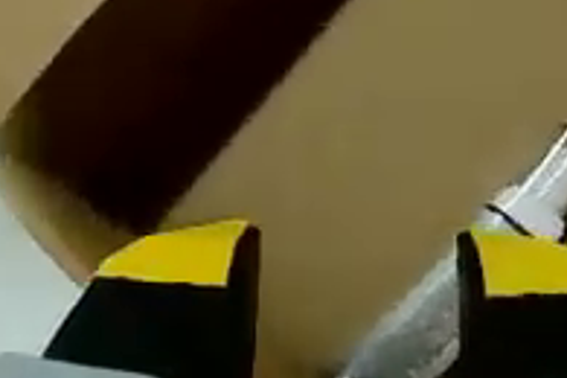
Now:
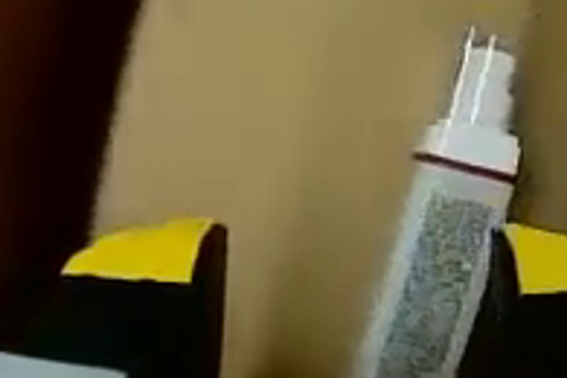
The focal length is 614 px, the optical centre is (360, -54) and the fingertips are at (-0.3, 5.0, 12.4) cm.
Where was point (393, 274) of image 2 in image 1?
[419, 290]
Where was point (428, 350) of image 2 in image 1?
[422, 351]
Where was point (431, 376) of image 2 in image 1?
[417, 371]
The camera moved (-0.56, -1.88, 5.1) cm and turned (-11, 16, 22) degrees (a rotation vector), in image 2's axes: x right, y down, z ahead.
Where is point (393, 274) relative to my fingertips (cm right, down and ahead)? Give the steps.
In image 1: (419, 290)
Lens distortion: noticeable, but triangulation still works here
With the camera's turn undone = (419, 290) rotated by (11, -16, -22) degrees = (345, 136)
Shift in y = 136 - 274 = -138 px
Pixels from centre = 136 - (-54) = 190 px
Depth = (focal length * move down - pixels from centre * move ahead) / shift = (614 * (-1.88) - 190 * 5.1) / (-138) = (-1154.32 - 969) / (-138) = -2123.32 / (-138) = 15.4 cm
Right of the camera ≈ 0.9 cm
Down from the camera ≈ 9.2 cm
From the fingertips = (right, down, depth) - fingertips = (0.9, 9.2, 15.4) - (-0.3, 5.0, 12.4) = (1.2, 4.2, 3.0) cm
Would the fingertips close on that exact spot? no
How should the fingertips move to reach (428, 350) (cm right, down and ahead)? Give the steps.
In image 1: (422, 351)
Lens distortion: noticeable, but triangulation still works here
With the camera's turn undone = (422, 351) rotated by (11, -16, -22) degrees = (366, 181)
Shift in y = 181 - 350 = -169 px
Pixels from centre = 181 - (-54) = 235 px
Depth = (focal length * move down - pixels from centre * move ahead) / shift = (614 * (-1.88) - 235 * 5.1) / (-169) = (-1154.32 - 1198.5) / (-169) = -2352.82 / (-169) = 13.9 cm
Right of the camera ≈ 1.8 cm
Down from the camera ≈ 10.9 cm
From the fingertips = (right, down, depth) - fingertips = (1.8, 10.9, 13.9) - (-0.3, 5.0, 12.4) = (2.1, 5.9, 1.5) cm
Would the fingertips close on that exact spot? no
